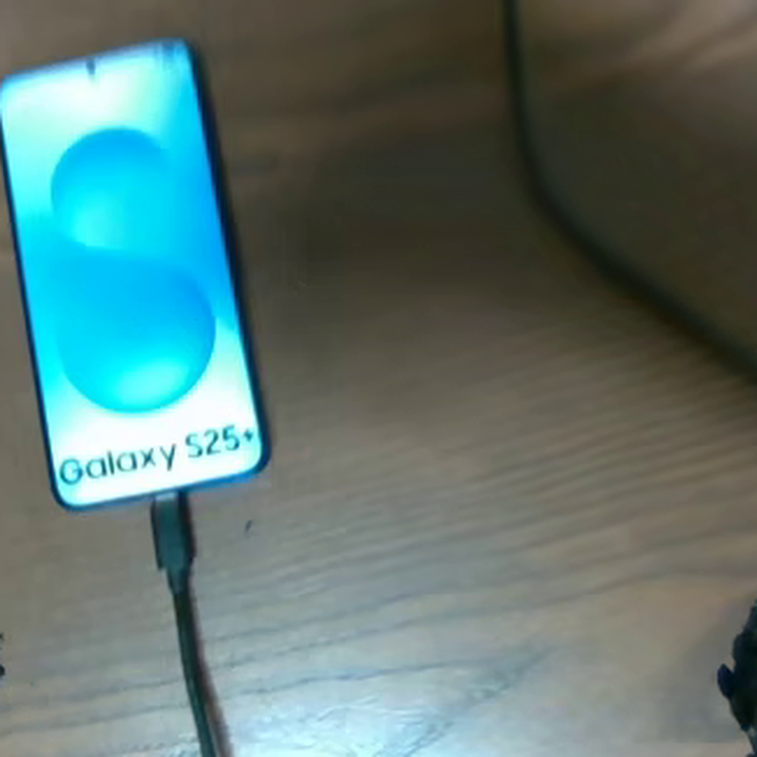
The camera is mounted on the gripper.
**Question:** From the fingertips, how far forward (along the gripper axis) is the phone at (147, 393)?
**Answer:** 16.0cm

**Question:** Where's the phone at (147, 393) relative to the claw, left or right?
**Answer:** left

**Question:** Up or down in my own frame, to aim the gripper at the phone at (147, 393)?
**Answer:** down

